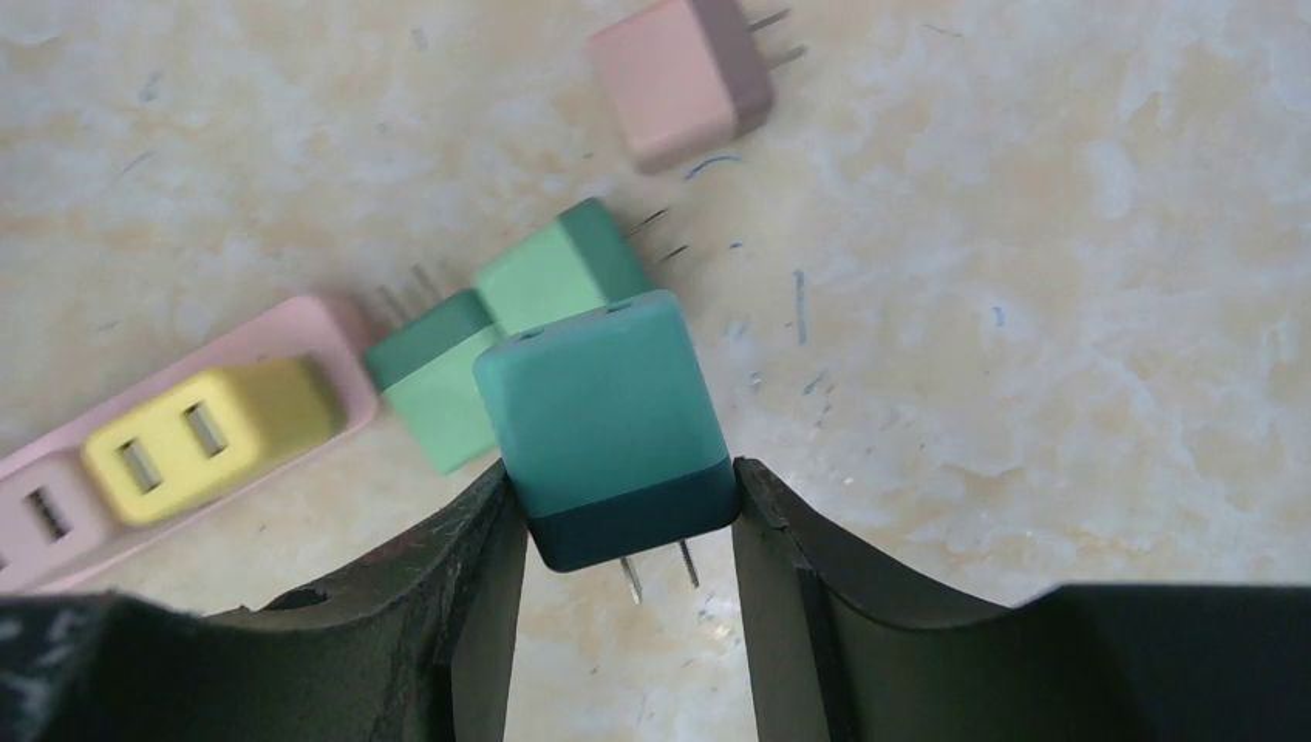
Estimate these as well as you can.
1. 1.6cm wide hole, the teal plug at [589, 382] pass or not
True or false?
False
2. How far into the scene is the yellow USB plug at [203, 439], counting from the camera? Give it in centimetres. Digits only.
15.6
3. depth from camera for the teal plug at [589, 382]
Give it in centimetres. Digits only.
11.9
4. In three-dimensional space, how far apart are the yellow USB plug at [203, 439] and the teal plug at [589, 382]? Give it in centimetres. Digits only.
10.3
